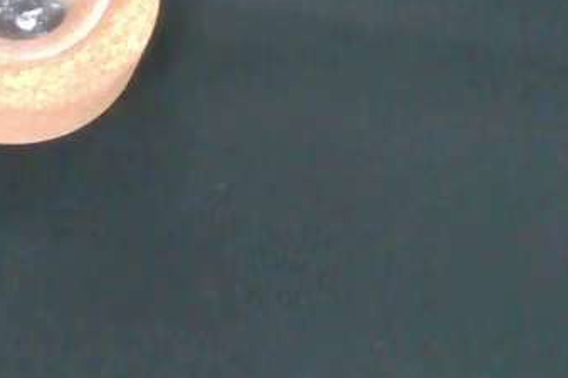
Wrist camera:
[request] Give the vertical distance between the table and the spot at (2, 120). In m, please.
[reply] 0.019
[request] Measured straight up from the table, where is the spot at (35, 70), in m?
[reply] 0.028
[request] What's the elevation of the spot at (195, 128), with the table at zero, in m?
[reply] 0.000
